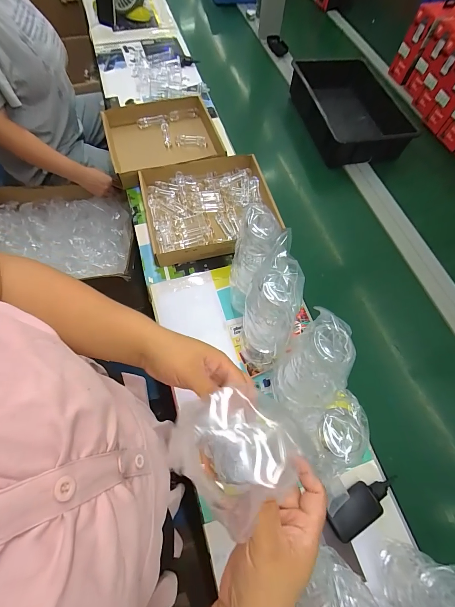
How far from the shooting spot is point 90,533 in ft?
0.667

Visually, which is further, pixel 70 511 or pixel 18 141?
pixel 18 141

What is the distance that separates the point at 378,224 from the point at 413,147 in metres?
0.406

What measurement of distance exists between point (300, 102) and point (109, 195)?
71.3cm

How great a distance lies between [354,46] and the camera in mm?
1367

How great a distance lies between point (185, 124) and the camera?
962mm

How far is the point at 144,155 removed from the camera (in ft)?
3.002

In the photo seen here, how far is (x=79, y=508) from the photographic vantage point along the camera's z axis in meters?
0.204

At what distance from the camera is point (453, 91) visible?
0.919 m

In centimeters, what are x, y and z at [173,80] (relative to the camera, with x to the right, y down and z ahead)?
(-18.1, -74.0, 98.7)

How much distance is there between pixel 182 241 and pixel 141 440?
1.598 ft

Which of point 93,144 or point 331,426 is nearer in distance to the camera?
point 331,426

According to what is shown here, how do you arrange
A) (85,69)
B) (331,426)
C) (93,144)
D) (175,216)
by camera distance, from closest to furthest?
(331,426) → (175,216) → (93,144) → (85,69)

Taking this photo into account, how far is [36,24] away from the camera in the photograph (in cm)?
79.9

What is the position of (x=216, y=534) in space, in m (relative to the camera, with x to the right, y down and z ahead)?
(-0.019, 0.390, 0.500)

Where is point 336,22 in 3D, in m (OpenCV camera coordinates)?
(0.482, -1.245, 1.315)

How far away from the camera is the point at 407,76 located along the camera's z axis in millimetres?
1099

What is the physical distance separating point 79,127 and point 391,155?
1.099 meters

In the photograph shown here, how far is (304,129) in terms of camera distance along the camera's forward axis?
1078mm

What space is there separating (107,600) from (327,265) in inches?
38.46

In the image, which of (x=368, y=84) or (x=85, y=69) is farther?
(x=85, y=69)

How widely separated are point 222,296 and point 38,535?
55.1 centimetres

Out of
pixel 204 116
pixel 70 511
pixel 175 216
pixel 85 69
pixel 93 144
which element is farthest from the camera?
pixel 85 69
